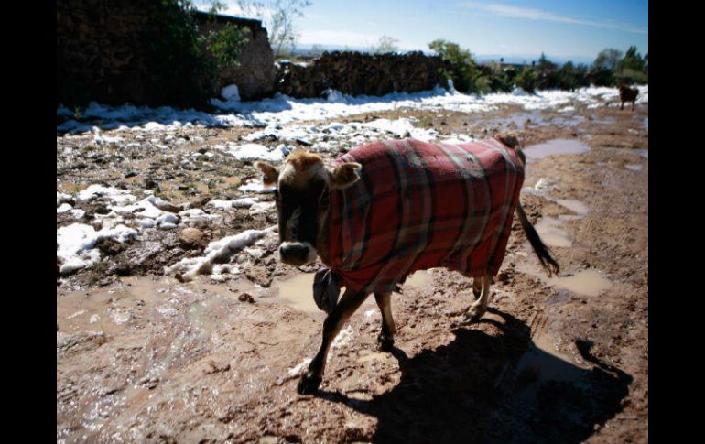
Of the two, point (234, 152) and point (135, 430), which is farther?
point (234, 152)

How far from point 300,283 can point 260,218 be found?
1.44m

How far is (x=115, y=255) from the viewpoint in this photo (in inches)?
168

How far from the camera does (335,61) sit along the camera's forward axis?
1817 centimetres

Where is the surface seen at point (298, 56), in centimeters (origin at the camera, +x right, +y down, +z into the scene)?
(-286, -886, 2266)

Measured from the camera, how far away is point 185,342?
3229 millimetres

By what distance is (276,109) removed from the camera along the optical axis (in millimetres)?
13570

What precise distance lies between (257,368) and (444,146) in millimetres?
2228

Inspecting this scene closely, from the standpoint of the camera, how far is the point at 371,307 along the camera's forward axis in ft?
12.9

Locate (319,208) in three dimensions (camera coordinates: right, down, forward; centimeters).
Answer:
(-21, -9, 272)

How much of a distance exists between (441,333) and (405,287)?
0.81 meters

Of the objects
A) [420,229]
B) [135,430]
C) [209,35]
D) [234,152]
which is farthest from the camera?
[209,35]

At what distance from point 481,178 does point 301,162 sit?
143cm

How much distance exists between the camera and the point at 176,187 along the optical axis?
616 centimetres

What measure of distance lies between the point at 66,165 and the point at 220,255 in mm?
3974

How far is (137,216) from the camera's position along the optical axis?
5.05 meters

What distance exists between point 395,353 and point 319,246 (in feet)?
3.56

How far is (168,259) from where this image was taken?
14.2 ft

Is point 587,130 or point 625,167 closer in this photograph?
point 625,167

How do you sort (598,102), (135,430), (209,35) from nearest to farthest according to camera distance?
(135,430) < (209,35) < (598,102)

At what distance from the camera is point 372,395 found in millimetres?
2801

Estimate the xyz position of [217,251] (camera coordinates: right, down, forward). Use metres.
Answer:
(-1.43, 0.31, 4.49)

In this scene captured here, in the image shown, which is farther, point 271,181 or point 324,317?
point 324,317
